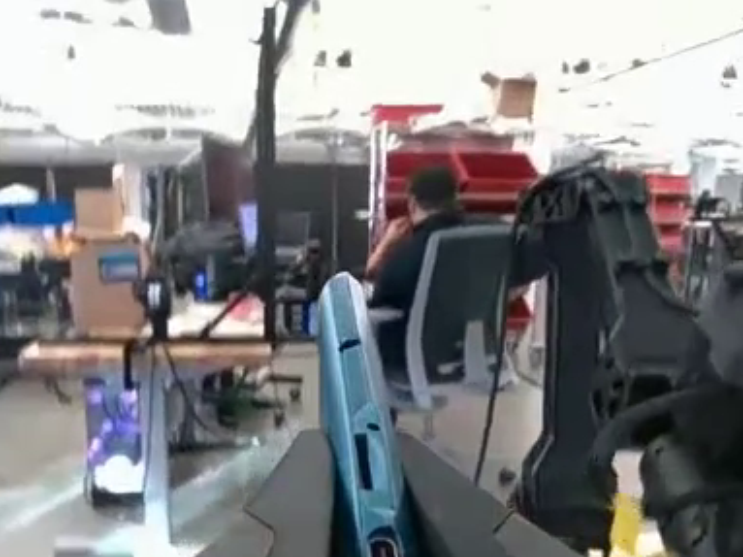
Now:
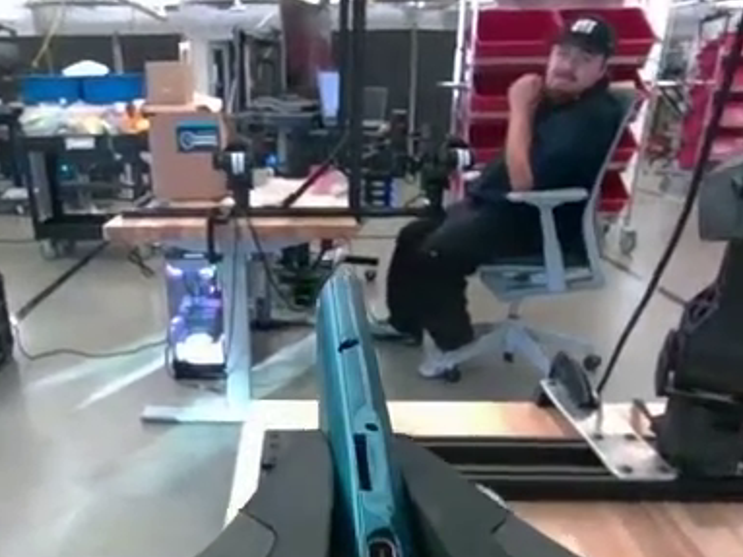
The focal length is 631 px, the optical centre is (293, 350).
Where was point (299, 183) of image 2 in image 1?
[218, 310]
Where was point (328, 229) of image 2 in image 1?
[244, 358]
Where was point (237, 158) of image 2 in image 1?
[154, 289]
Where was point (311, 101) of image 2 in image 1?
[232, 230]
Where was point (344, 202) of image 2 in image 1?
[260, 330]
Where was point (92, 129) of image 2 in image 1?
[19, 253]
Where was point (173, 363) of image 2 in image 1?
[91, 490]
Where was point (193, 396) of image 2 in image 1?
[110, 526]
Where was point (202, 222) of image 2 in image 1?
[119, 351]
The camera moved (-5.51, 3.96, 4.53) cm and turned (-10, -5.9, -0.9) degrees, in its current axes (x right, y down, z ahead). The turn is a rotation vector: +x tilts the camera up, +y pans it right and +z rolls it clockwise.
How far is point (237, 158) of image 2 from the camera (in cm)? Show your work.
In image 1: (154, 289)
Lens distortion: small
Corrected for the turn = (154, 289) rotated by (10, 5.9, 0.9) degrees = (219, 175)
Parallax in x = 219 − 237 = -18 px
Pixels from centre = 219 − 293 = -74 px
Depth = (focal length × move right − pixels from centre × move ahead) / parallax = (631 × (-5.51) − (-74) × 4.53) / (-18) = (-3476.81 − (-335.22)) / (-18) = -3141.59 / (-18) = 174.5 cm
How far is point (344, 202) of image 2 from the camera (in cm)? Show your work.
In image 1: (260, 330)
Lens distortion: small
Corrected for the turn = (260, 330) rotated by (10, 5.9, 0.9) degrees = (326, 218)
Parallax in x = 326 − 344 = -18 px
Pixels from centre = 326 − 293 = 33 px
Depth = (focal length × move right − pixels from centre × move ahead) / parallax = (631 × (-5.51) − 33 × 4.53) / (-18) = (-3476.81 − 149.49) / (-18) = -3626.3 / (-18) = 201.5 cm
